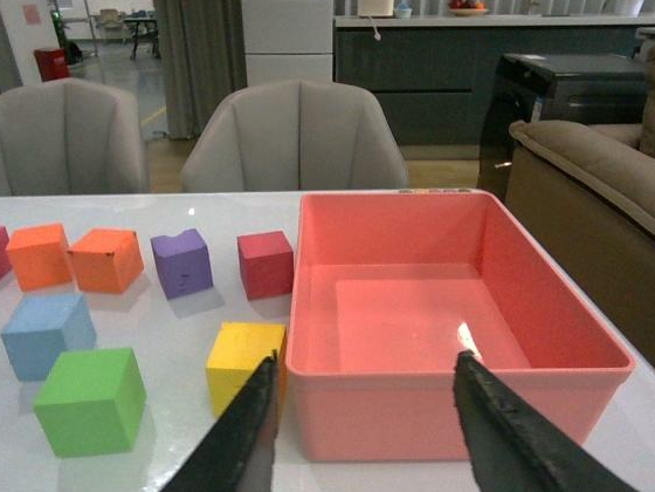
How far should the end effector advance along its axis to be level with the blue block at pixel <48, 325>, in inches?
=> 11
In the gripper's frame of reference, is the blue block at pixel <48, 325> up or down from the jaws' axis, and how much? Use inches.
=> 8 down
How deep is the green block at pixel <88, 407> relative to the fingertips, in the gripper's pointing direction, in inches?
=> 7
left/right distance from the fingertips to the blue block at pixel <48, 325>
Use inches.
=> 10 left
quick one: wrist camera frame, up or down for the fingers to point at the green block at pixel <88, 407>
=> down
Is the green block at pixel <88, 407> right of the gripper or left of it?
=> left
